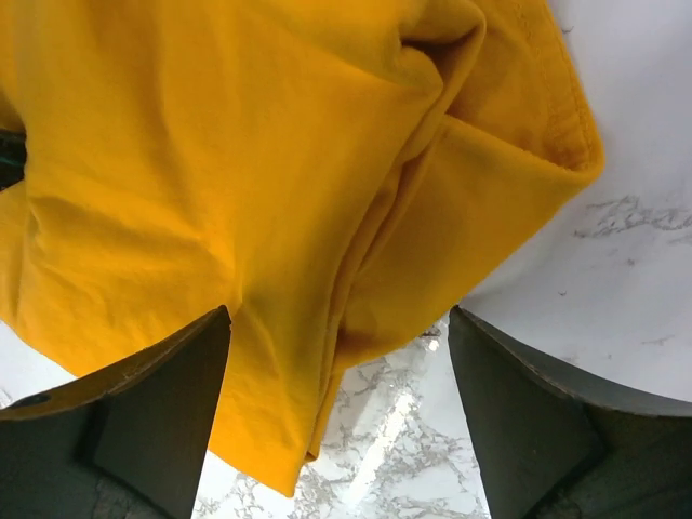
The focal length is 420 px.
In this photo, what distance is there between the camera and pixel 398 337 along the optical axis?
14.6cm

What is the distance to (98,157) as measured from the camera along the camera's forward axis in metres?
0.15

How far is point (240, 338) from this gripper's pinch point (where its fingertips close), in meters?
0.04

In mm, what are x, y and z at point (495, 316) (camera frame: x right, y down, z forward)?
(53, 19, 146)

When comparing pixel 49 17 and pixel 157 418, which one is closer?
pixel 157 418

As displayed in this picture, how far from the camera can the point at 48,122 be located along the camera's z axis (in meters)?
0.15

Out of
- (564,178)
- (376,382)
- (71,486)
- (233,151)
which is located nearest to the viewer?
(71,486)

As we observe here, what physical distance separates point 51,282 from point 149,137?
3.15 inches

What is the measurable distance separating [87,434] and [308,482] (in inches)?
6.72

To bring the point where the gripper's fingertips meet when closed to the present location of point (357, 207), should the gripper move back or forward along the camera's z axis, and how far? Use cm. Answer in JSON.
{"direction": "back", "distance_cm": 3.0}

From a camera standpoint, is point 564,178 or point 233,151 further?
point 233,151

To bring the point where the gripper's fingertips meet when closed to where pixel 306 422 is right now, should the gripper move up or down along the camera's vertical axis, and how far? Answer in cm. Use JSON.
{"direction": "down", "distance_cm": 3.8}

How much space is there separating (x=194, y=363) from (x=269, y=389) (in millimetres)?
50

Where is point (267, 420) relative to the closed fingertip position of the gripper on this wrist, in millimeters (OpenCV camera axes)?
(-27, 41, 13)

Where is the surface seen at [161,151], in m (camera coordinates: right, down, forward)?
(-0.063, -0.037, 0.144)

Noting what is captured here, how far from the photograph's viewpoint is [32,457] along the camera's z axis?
0.06m

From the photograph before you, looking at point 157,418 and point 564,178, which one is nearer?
point 157,418

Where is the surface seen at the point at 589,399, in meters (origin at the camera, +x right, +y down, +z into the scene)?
(0.043, 0.024, 0.072)

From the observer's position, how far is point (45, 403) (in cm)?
7.2

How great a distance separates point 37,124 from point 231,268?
0.09 meters

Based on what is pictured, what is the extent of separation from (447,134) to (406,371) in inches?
3.67

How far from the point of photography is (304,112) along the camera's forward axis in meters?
0.12

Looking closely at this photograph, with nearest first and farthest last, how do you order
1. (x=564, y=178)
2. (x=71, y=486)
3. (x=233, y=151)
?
1. (x=71, y=486)
2. (x=564, y=178)
3. (x=233, y=151)

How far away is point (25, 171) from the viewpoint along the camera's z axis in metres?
0.17

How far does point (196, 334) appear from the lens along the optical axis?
0.12m

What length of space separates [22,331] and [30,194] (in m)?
0.07

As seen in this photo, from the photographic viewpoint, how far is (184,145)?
14.3 cm
